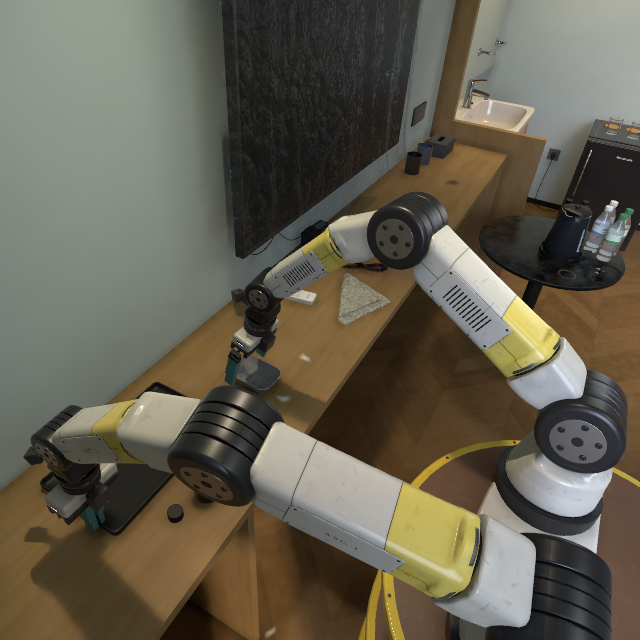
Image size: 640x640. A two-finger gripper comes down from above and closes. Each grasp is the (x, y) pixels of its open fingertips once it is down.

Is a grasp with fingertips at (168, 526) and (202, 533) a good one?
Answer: No

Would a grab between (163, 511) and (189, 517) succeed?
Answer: Yes

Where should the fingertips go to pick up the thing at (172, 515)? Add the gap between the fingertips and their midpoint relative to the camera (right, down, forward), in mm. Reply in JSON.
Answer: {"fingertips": [[162, 520], [189, 510]], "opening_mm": 51, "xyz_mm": [-278, 377, 961]}

